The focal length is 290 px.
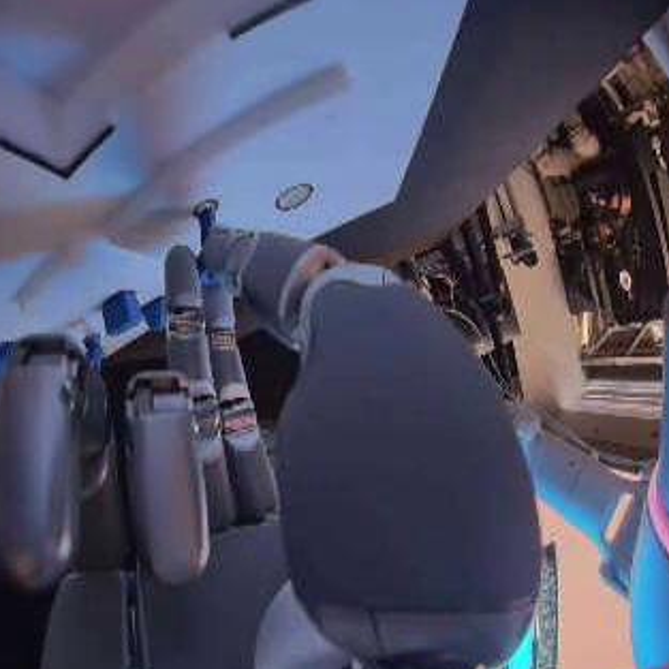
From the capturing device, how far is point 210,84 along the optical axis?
68 mm

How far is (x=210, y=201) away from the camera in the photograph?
0.122 meters

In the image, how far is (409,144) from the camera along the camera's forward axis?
0.544 ft

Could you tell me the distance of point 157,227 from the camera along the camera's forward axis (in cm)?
11.6

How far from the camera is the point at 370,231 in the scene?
31.5cm

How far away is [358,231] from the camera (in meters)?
0.295

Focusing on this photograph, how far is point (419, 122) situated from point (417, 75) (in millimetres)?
40

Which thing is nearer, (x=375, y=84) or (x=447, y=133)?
(x=375, y=84)

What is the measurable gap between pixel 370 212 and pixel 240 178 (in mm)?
160

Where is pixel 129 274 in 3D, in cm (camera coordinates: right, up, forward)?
(-11.6, 2.9, 13.7)

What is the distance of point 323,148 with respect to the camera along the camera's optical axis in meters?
0.131

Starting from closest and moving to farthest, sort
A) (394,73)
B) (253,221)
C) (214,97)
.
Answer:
(214,97) < (394,73) < (253,221)

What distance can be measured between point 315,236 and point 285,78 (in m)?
0.156

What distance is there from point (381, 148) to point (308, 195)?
48 millimetres

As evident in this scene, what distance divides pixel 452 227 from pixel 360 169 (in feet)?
1.329

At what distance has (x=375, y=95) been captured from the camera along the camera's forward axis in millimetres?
110

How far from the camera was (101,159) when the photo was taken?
68 millimetres

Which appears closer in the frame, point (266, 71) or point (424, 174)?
point (266, 71)

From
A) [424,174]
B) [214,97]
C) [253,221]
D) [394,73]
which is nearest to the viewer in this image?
[214,97]

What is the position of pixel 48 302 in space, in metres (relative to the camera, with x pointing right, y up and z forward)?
(-0.160, 0.017, 0.110)

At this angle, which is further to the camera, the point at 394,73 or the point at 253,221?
the point at 253,221

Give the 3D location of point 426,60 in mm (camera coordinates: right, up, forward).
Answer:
(42, 92, 101)

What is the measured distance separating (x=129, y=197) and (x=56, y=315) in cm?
10.3
